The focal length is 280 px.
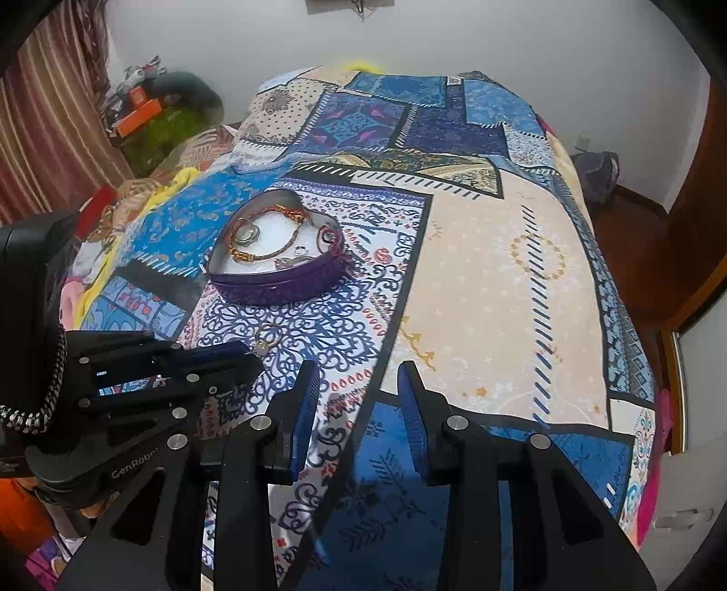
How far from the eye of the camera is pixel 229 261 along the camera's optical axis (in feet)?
0.646

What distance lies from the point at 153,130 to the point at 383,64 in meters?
1.264

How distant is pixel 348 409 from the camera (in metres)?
0.145

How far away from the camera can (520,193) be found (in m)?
0.260

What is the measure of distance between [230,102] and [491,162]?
1.706 m

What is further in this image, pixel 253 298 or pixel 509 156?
pixel 509 156

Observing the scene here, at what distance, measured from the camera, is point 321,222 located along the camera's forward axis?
0.695ft

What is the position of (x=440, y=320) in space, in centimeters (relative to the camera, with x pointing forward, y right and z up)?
(17.9, 5.7, -1.3)

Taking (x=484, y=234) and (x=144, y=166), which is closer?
(x=484, y=234)

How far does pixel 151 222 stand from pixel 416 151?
1.366ft

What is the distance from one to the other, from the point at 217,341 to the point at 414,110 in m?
0.617

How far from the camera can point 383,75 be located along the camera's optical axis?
627 mm

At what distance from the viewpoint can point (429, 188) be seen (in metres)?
0.261

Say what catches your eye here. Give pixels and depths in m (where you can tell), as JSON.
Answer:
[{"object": "ring", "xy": [268, 339]}, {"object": "tin", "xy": [277, 277], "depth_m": 0.178}]

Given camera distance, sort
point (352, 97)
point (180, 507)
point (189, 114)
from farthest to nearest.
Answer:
point (189, 114)
point (352, 97)
point (180, 507)

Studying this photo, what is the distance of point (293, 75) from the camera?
565 millimetres

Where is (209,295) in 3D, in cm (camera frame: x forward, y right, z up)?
(22.0, -12.5, 0.4)

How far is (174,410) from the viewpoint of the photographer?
10.0 cm
